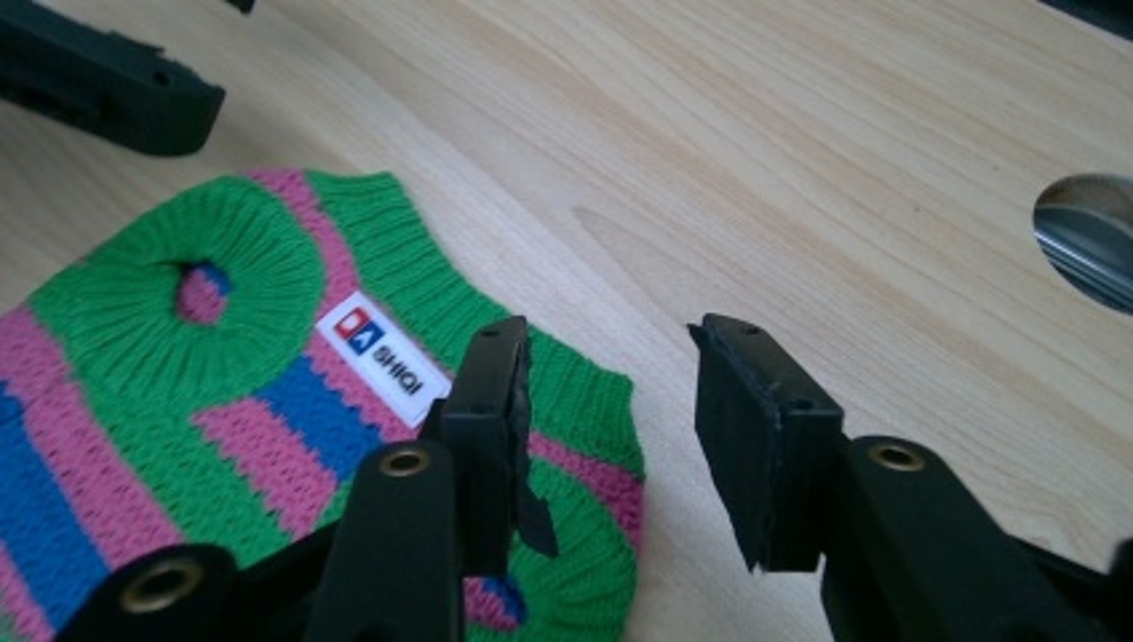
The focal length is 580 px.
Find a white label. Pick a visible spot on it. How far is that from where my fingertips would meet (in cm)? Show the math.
Where the fingertips would meet: pixel (611, 354), depth ≈ 11.2 cm
White label: pixel (364, 335), depth ≈ 14.4 cm
Forward = object depth - fingertip depth = 14.4 - 11.2 = 3.2 cm
Right of the fingertips ≈ -5.9 cm
Down from the fingertips ≈ -0.3 cm
Total distance = sqrt(forward^2 + right^2 + down^2) = sqrt(3.2^2 + (-5.9)^2 + (-0.3)^2) = 6.7 cm
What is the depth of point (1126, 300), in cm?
16.3
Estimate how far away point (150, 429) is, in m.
0.14
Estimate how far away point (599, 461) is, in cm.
12.9
